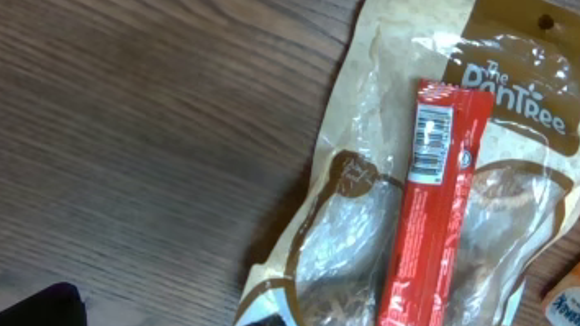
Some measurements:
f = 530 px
(1) If the two vertical halves of the frame changed places, would the red stick pack at column 451, row 118 be found to the right of the centre line?
Solution: No
(2) To drag the red stick pack at column 451, row 118 toward the centre of the photo, which way should it be pulled, right or left?
Solution: Left
